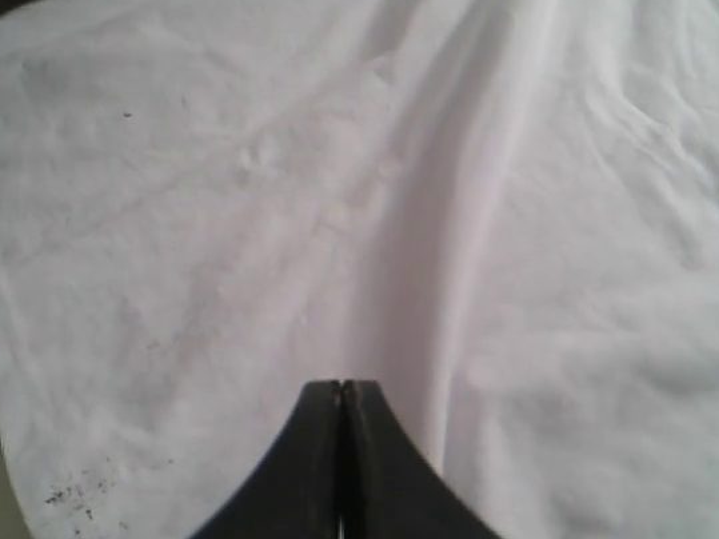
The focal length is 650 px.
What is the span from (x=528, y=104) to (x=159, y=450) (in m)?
0.212

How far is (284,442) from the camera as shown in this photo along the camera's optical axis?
9.3cm

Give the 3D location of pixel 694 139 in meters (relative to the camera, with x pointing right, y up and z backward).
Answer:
(0.148, 0.058, -0.296)

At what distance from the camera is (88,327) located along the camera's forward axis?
10.44 inches

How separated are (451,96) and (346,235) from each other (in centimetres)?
7.7

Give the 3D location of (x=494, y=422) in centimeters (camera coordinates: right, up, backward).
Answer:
(5.3, -6.0, -26.4)

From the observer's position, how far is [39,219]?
0.278 m

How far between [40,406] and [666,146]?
28.2 centimetres

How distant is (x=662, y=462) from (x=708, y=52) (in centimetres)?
18.8

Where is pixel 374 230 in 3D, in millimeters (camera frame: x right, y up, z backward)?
(6, 17, -286)

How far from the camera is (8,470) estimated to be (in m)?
0.242

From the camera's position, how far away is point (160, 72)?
1.007 feet

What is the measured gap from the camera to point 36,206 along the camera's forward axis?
0.280 metres

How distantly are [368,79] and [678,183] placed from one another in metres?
0.143

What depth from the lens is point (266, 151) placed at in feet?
0.973

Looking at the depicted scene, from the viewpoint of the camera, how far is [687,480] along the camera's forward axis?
264 millimetres

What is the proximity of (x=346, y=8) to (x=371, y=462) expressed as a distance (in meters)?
0.253

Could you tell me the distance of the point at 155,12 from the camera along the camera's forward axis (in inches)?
12.48
